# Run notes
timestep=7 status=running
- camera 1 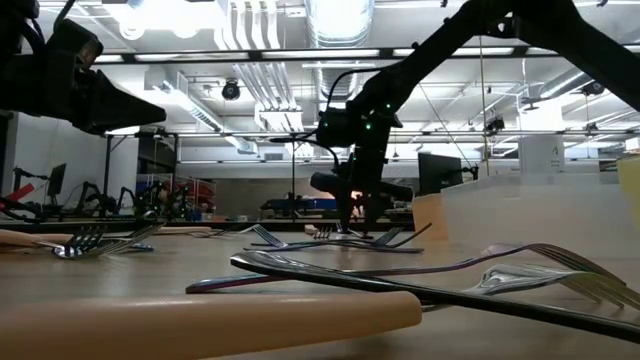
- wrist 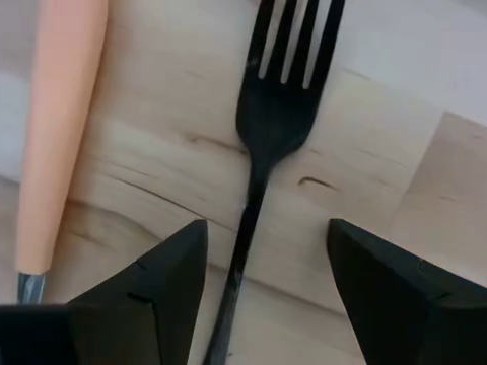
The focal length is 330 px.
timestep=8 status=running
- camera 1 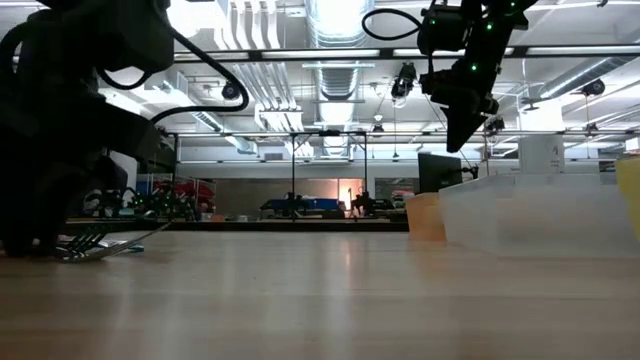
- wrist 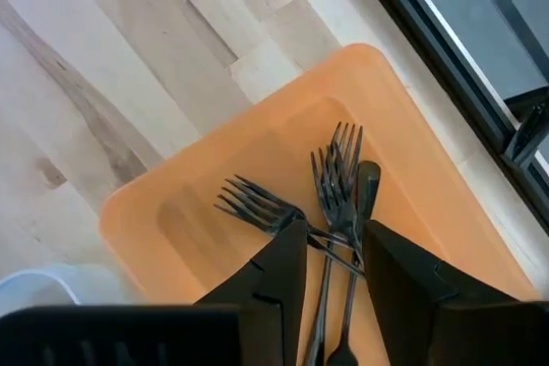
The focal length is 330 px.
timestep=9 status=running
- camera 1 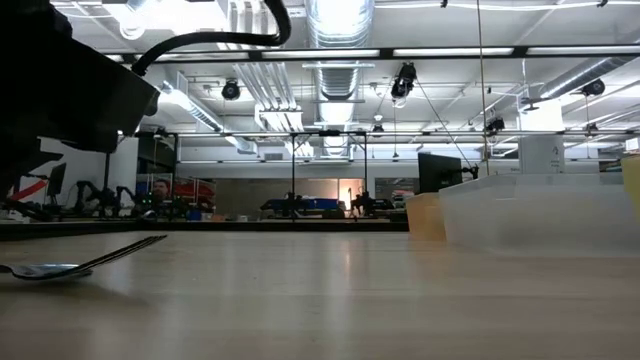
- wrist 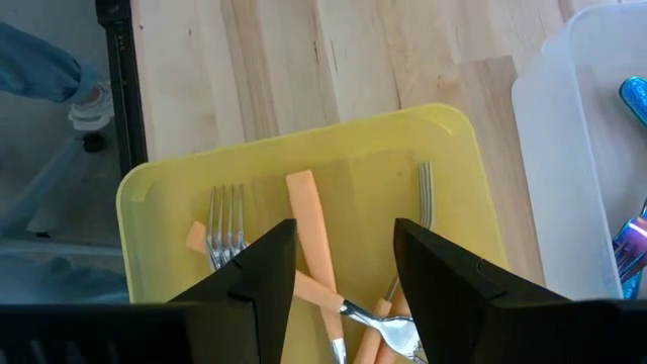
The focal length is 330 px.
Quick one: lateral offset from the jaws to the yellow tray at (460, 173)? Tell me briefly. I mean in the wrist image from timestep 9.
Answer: 2.8 inches to the right or so.
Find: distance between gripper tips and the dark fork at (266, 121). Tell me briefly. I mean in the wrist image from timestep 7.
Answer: Around 1.5 inches to the dark fork at (266, 121).
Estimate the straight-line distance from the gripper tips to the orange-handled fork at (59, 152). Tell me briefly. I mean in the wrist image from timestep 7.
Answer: It measures 3.0 inches.
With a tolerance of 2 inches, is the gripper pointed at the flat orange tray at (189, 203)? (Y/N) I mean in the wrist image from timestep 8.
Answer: N.
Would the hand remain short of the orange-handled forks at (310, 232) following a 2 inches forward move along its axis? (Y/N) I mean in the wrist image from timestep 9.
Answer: Y.
